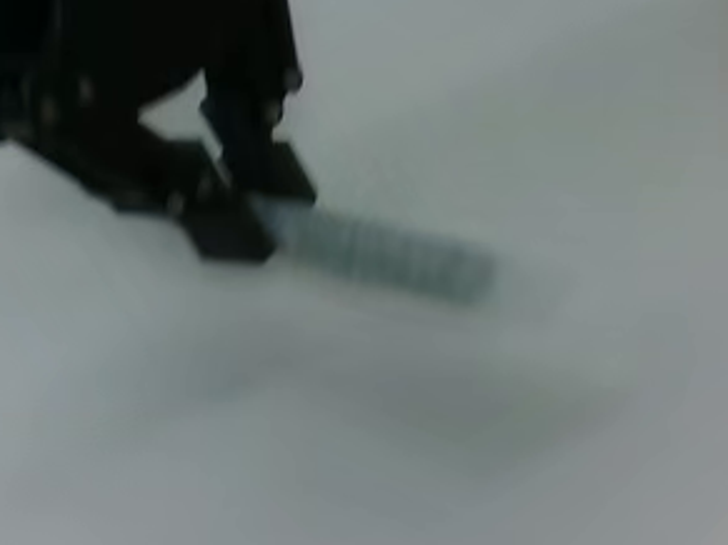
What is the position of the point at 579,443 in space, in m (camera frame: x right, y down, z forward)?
(0.050, 0.040, 0.358)

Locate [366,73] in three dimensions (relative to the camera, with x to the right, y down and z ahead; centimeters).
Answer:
(0.1, -5.9, 44.7)

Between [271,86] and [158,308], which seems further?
[158,308]

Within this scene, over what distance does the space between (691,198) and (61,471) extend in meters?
0.177

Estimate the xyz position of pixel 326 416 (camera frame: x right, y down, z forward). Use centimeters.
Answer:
(-0.9, 3.5, 37.0)

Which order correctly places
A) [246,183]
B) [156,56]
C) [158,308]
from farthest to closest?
1. [158,308]
2. [246,183]
3. [156,56]

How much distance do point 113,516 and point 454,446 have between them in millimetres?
82

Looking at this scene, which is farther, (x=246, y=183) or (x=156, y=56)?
(x=246, y=183)

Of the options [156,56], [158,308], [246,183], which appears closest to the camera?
[156,56]

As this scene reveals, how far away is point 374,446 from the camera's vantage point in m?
0.363

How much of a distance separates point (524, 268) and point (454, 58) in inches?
3.30

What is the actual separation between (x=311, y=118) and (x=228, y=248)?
94 mm

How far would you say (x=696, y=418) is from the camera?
360 millimetres

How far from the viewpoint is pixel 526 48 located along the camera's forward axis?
44.7 centimetres

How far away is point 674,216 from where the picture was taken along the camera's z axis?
0.400 meters

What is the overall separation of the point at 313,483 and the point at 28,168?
5.52 inches

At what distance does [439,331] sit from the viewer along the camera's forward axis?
1.258 feet

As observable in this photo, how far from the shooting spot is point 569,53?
44.3 cm

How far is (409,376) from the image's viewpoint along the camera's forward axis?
14.77 inches

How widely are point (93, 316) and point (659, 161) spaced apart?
0.517ft

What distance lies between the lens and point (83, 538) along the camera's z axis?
35.5 centimetres

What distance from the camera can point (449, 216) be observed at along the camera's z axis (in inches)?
16.06
